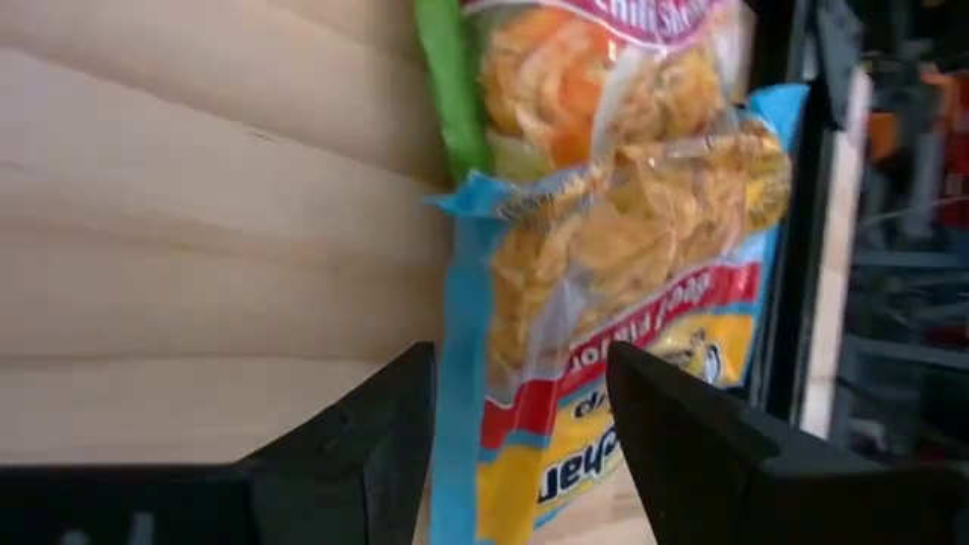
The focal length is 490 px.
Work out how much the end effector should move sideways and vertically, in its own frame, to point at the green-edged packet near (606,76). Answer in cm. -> The gripper should go 2.5 centimetres to the right and 6.0 centimetres up.
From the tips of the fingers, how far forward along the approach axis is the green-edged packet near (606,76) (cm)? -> About 5.3 centimetres, forward only.
